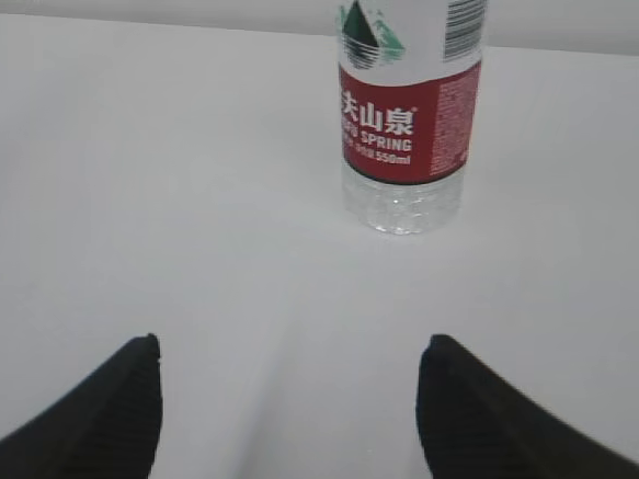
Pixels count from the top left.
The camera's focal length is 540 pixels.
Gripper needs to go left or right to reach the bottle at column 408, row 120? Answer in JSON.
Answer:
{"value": "right"}
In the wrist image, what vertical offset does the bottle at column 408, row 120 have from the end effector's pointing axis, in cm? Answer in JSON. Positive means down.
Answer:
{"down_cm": -2.6}
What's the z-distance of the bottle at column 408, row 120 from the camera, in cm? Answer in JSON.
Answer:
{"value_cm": 23.1}
